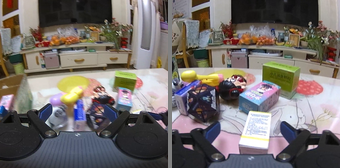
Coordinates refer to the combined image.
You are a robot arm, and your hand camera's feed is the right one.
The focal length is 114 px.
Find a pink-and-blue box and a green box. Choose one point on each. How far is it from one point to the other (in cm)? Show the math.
Pink-and-blue box: pixel (259, 96), depth ≈ 19.9 cm
Green box: pixel (280, 77), depth ≈ 24.5 cm
Difference across the image ≈ 6.6 cm
Depth difference = 24.5 − 19.9 = 4.6 cm
Distance = √(difference across the image² + depth difference²) = √(6.6² + 4.6²) = 8.0 cm
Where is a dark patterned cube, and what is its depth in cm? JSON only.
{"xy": [202, 102], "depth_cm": 16.9}
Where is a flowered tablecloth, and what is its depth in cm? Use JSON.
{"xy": [327, 111], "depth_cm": 20.7}
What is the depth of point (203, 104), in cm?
17.1
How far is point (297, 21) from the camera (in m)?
1.098
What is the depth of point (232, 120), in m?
0.197
